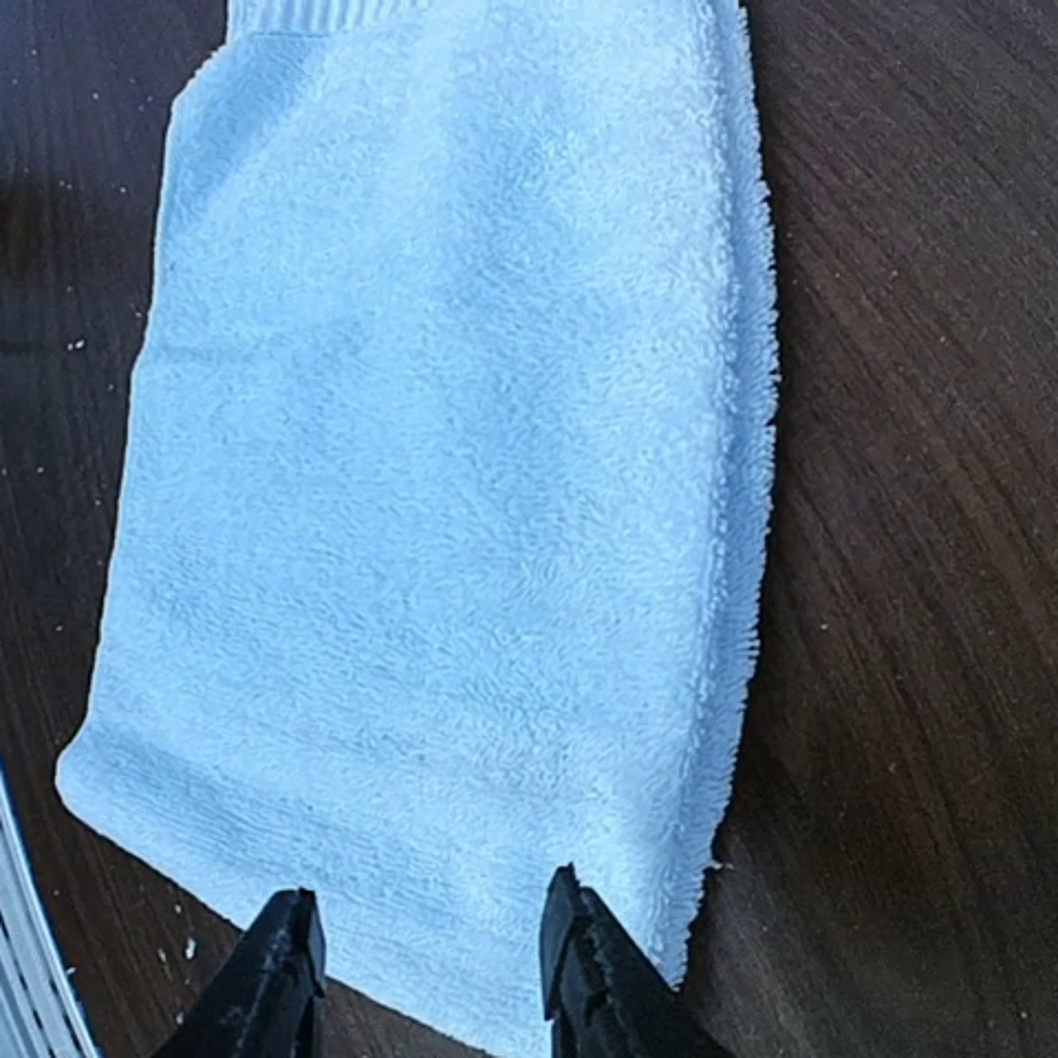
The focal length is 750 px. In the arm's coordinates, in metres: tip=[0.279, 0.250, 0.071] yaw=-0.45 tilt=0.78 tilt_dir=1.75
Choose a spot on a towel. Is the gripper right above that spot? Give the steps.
Towel: pixel (426, 651)
Going straight down, the gripper lands at: (559, 848)
Gap right in the picture ~ -0.027 m
Gap up in the picture ~ 0.040 m
Picture right, in the arm's axes = (cos(yaw), sin(yaw)) = (cos(-0.45), sin(-0.45)) = (0.900, -0.435)
Picture up, in the arm's axes = (-sin(yaw), cos(yaw)) = (0.435, 0.900)
Move = gap right * picture right + gap up * picture up = -0.027 * (0.900, -0.435) + 0.040 * (0.435, 0.900) = (-0.007, 0.048) m
Target = tip + move = (0.279, 0.250) + (-0.007, 0.048) = (0.272, 0.298) m
Length of the move = sqrt((-0.007)**2 + 0.048**2) = 0.049 m
Lined up (within 0.02 m)? 0.049 >= 0.02, so no
